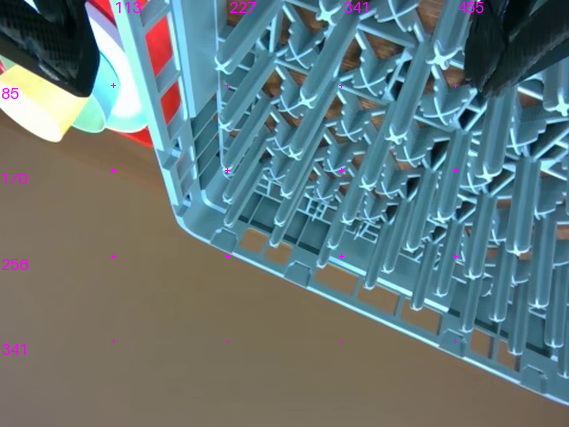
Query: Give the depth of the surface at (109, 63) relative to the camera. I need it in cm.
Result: Approximately 39.4 cm.
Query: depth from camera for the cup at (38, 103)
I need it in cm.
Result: Approximately 35.5 cm.
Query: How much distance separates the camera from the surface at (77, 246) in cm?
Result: Approximately 61.1 cm.
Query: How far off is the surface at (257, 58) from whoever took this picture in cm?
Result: Approximately 29.3 cm.
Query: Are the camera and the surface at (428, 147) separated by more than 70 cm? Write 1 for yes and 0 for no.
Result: 0
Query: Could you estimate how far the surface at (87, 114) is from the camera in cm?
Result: Approximately 41.2 cm.
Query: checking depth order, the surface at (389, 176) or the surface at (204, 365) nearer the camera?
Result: The surface at (389, 176).
